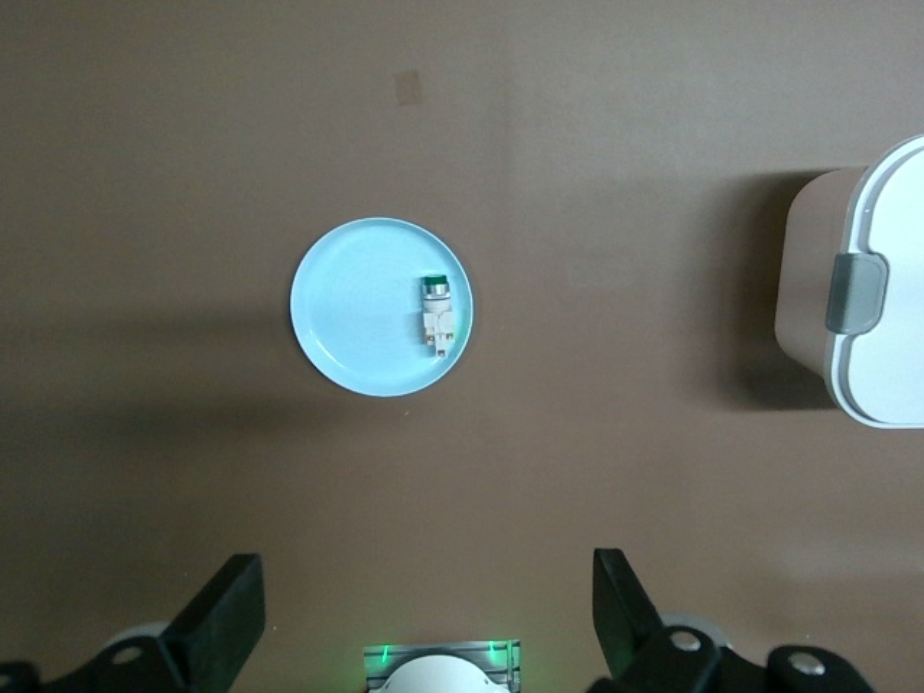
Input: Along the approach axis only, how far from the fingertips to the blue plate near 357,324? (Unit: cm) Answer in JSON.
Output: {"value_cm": 42.6}
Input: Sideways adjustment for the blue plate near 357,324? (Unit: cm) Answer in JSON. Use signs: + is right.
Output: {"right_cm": -10.5}
